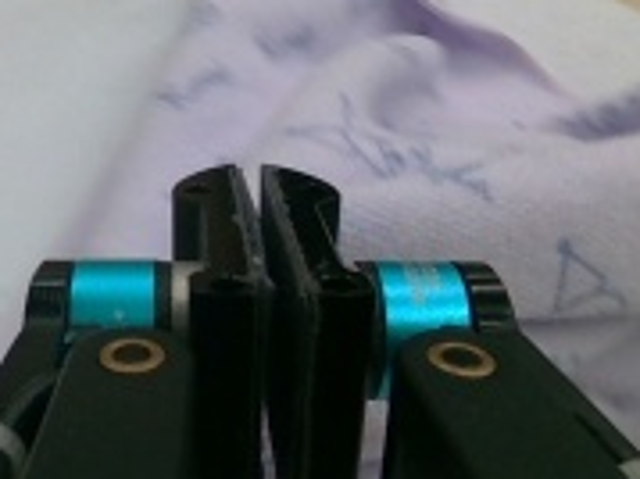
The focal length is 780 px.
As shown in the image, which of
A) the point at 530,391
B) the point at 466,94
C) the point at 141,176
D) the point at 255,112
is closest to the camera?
the point at 530,391

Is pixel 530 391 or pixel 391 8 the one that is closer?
pixel 530 391

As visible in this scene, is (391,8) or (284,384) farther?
(391,8)

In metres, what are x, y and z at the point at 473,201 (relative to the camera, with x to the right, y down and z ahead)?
(0.035, -0.009, 0.192)

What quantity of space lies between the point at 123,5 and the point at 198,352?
0.856 ft

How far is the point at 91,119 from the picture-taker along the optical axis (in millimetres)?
254

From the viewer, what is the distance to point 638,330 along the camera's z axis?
21.4 cm

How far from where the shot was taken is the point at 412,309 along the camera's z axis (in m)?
0.085

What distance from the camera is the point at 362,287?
8.1 centimetres

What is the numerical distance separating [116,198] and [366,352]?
0.155 m

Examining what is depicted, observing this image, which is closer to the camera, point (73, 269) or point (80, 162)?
point (73, 269)

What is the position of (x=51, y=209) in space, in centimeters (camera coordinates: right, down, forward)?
(-8.0, -0.9, 22.3)

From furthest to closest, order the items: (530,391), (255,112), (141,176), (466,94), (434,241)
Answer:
(466,94)
(255,112)
(141,176)
(434,241)
(530,391)

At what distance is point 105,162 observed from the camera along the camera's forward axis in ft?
0.794

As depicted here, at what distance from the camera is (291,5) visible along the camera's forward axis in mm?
275

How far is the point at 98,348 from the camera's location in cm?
7.1

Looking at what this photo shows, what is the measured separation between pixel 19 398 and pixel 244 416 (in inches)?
0.94

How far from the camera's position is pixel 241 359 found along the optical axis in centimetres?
8.1

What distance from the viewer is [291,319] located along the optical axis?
0.084 m

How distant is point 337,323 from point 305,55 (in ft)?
0.675

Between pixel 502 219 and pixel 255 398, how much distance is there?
0.396ft

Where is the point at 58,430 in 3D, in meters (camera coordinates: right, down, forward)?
(-0.021, 0.015, 0.060)
